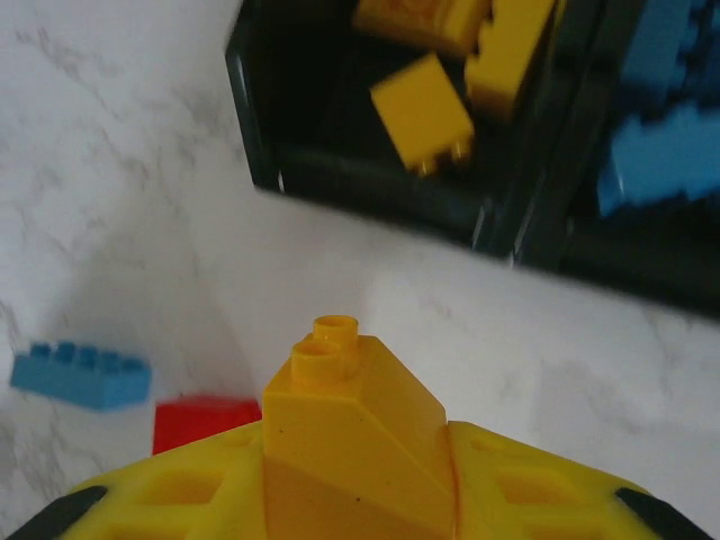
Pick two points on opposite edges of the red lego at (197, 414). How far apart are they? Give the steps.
Actual span ≈ 4.4 cm
Edge pixels: (154, 429), (244, 399)
Apparent span = √((244 - 154)² + (429 - 399)²) = 95 px
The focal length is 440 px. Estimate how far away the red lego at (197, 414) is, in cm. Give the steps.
Depth = focal length · actual span / apparent span = 440 · 4.4 / 95 = 20.4 cm
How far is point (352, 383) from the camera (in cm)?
7.4
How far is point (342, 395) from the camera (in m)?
0.070
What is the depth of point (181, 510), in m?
0.059
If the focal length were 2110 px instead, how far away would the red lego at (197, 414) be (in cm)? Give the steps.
Depth = focal length · actual span / apparent span = 2110 · 4.4 / 95 = 97.7 cm
